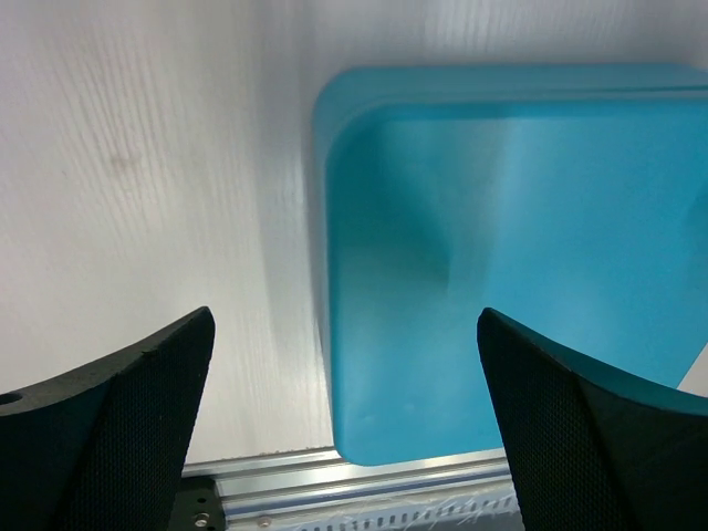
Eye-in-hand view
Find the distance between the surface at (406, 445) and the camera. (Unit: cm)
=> 21.4 centimeters
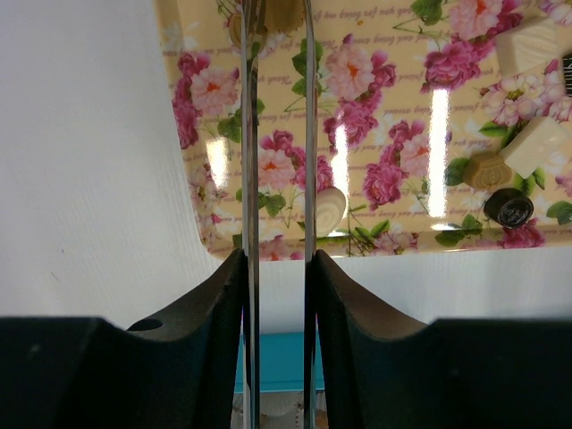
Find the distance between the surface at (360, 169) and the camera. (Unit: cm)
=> 24.9 centimeters
